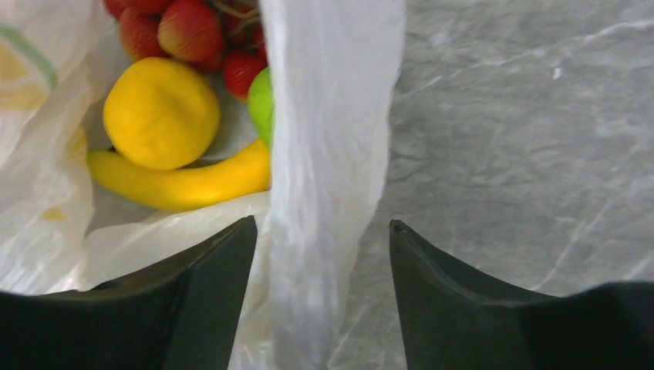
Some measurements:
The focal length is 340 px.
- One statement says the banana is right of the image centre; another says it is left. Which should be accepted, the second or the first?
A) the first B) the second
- B) the second
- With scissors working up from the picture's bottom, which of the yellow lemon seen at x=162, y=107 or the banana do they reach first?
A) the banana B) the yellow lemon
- A) the banana
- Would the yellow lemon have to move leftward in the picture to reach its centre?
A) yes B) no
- B) no
